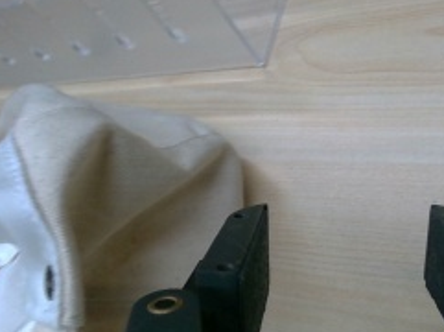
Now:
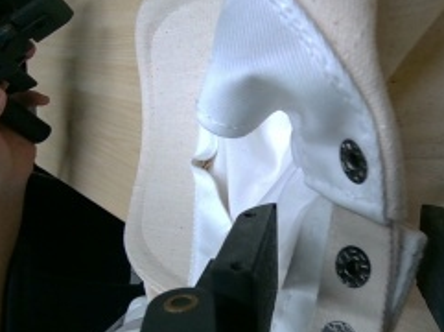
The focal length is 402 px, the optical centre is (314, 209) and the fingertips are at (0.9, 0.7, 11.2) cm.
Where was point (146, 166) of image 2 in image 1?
out of view
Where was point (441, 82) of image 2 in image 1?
[170, 247]
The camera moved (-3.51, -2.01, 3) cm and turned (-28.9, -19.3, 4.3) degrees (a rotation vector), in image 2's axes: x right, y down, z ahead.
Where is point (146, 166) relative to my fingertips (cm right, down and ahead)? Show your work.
In image 1: out of view, so can't triangulate
Estimated depth ≈ 26.7 cm
Right of the camera = (x − centre x) × depth ÷ focal length = (146 − 314) × 26.7 ÷ 402 = -11.2 cm
Down from the camera = (y − centre y) × depth ÷ focal length = (166 − 209) × 26.7 ÷ 402 = -2.9 cm
From the fingertips = (right, down, depth) − fingertips = (-11.2, -2.9, 26.7) − (0.9, 0.7, 11.2) = (-12.1, -3.6, 15.5) cm
Between the fingers? no
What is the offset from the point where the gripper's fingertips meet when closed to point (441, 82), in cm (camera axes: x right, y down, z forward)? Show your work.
In image 1: (170, 247)
Lens distortion: small
With the camera's turn undone = (170, 247) rotated by (28.9, 19.3, -4.3) degrees = (304, 43)
Parallax in x = 304 − 441 = -137 px
Pixels from centre = 304 − 314 = -10 px
Depth = (focal length × move right − pixels from centre × move ahead) ÷ parallax = (402 × (-3.51) − (-10) × 3) ÷ (-137) = (-1411.02 − (-30)) ÷ (-137) = -1381.02 ÷ (-137) = 10.1 cm
Right of the camera = (x − centre x) × depth ÷ focal length = (441 − 314) × 10.1 ÷ 402 = 3.2 cm
Down from the camera = (y − centre y) × depth ÷ focal length = (82 − 209) × 10.1 ÷ 402 = -3.2 cm
From the fingertips = (right, down, depth) − fingertips = (3.2, -3.2, 10.1) − (0.9, 0.7, 11.2) = (2.3, -3.9, -1.1) cm
Between the fingers? no
